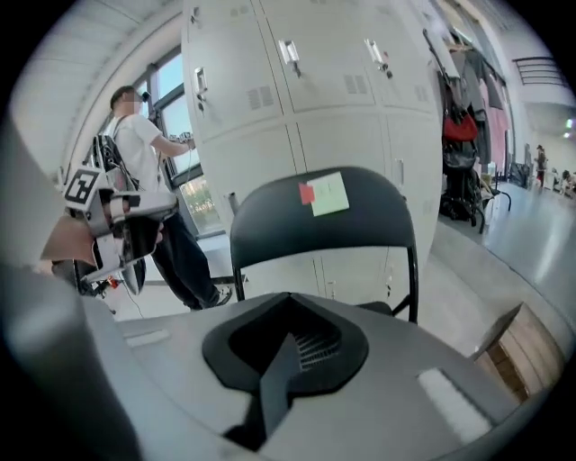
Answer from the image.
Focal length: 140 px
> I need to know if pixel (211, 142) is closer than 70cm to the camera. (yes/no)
Yes
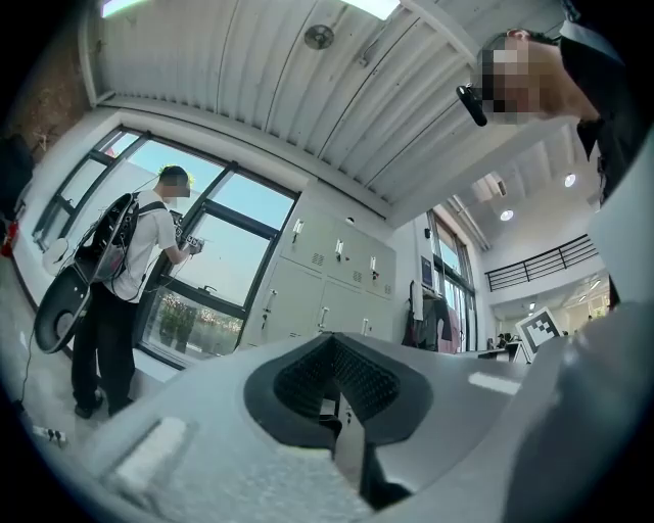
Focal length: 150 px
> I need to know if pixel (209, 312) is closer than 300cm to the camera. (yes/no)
Yes
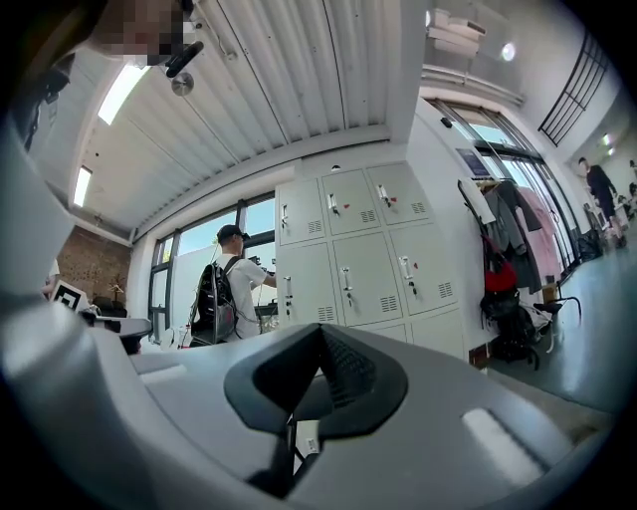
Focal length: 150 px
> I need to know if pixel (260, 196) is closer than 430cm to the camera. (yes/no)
Yes
